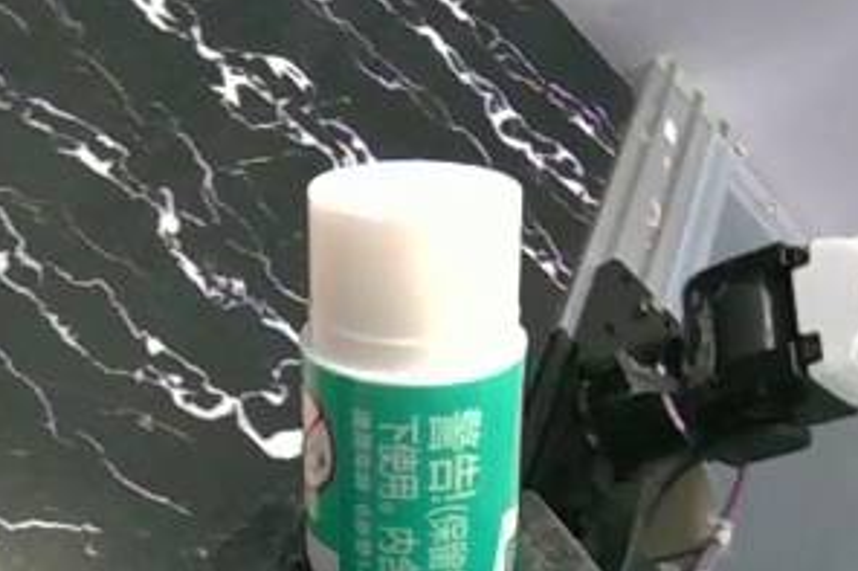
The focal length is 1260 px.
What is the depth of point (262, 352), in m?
0.534
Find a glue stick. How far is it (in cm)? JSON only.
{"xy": [413, 340], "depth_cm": 10.0}
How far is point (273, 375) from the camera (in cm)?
53.3
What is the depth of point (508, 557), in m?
0.113
